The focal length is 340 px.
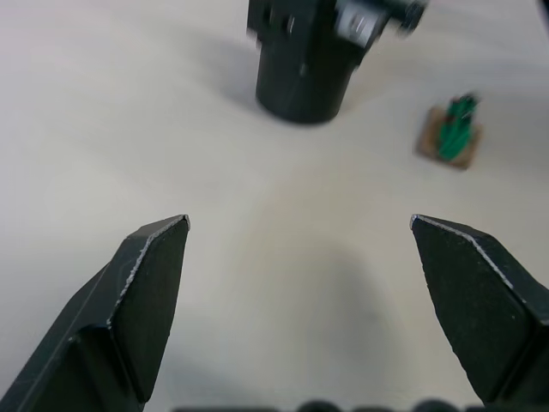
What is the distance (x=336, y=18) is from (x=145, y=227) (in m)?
0.112

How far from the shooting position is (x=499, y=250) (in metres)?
0.071

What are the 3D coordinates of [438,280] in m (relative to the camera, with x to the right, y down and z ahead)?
(0.042, 0.019, 0.087)

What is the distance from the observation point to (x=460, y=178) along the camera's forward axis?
0.175 meters

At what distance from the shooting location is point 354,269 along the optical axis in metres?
0.122

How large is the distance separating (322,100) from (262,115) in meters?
0.035

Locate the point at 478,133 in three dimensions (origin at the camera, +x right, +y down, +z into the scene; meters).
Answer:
(0.122, -0.043, 0.201)

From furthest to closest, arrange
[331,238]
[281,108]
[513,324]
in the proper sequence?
[281,108]
[331,238]
[513,324]

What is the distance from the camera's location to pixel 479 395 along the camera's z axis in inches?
2.76

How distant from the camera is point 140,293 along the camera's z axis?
0.067 meters

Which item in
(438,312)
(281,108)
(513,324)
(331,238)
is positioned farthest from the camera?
(281,108)

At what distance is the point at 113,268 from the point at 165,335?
23 millimetres

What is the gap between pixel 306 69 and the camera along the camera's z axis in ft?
0.507

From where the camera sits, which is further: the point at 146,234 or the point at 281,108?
the point at 281,108

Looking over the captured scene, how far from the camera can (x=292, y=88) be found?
16.6cm

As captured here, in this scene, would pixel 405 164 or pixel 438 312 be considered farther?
pixel 405 164

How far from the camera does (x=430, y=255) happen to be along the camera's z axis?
9.2 centimetres

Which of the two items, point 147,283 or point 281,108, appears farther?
point 281,108

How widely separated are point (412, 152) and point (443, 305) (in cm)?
11.8

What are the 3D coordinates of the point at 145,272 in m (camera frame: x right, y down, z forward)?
(-0.026, 0.014, 0.069)

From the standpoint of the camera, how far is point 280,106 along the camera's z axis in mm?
177

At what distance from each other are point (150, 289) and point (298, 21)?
121mm

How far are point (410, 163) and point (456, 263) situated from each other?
0.363ft
